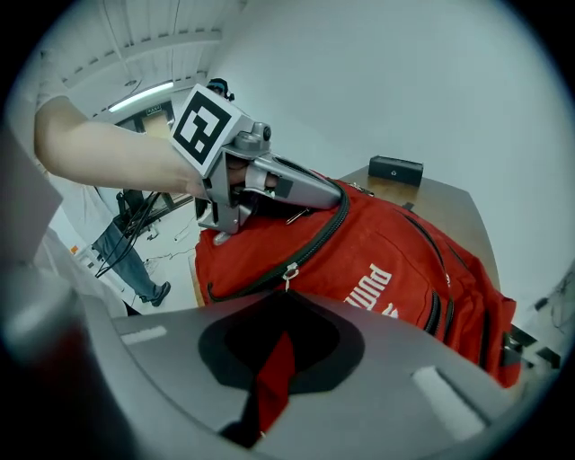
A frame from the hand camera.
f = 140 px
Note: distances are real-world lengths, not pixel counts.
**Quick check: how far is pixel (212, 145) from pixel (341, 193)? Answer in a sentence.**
I'd say 0.143 m.

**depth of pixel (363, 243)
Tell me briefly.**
Around 0.123 m.

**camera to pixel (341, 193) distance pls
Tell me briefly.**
0.153 m, roughly.

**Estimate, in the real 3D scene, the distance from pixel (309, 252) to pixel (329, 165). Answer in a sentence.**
They're about 1.017 m apart.

